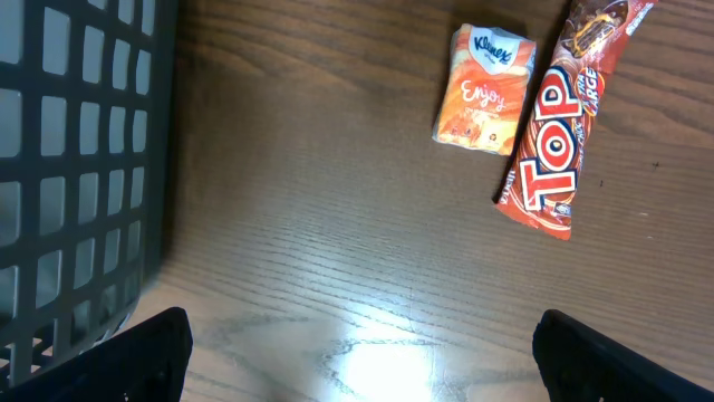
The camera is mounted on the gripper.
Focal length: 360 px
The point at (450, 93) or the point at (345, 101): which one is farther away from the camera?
The point at (345, 101).
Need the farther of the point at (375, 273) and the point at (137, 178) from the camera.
The point at (375, 273).
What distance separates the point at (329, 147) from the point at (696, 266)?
28.2cm.
